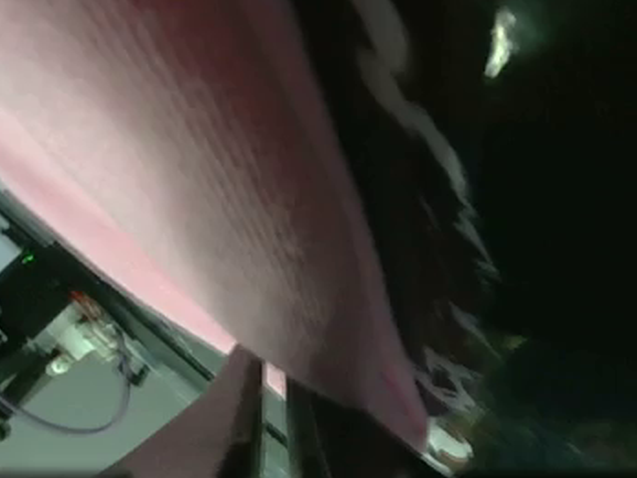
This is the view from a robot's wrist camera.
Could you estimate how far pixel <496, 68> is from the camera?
Relative to the camera, pixel <496, 68> sits at a depth of 9.8cm.
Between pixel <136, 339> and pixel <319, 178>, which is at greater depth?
Comparing how far pixel <136, 339> and pixel <319, 178> are from the camera, the farther is pixel <136, 339>.
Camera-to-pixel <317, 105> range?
The photo places pixel <317, 105> at a depth of 11.2cm.
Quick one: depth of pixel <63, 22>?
The camera sees pixel <63, 22> at a depth of 11.0cm.
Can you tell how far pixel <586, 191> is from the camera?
From the viewpoint of this photo, pixel <586, 191> is 10.1cm away.
